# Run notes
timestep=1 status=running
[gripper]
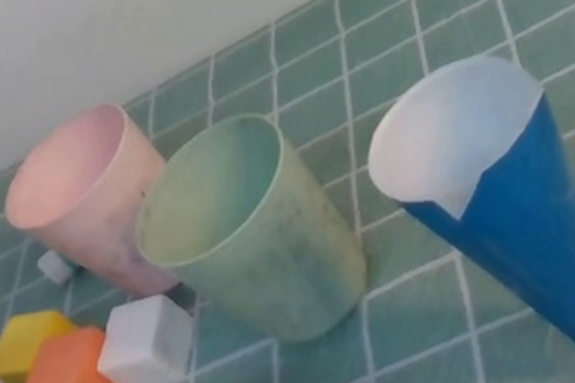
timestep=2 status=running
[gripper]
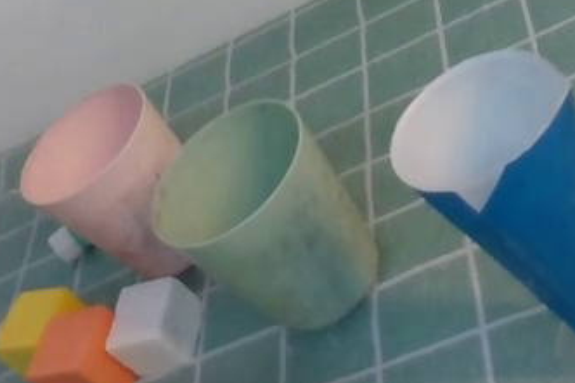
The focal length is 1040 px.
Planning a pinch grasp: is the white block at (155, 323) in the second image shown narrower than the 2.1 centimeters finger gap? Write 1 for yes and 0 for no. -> 0
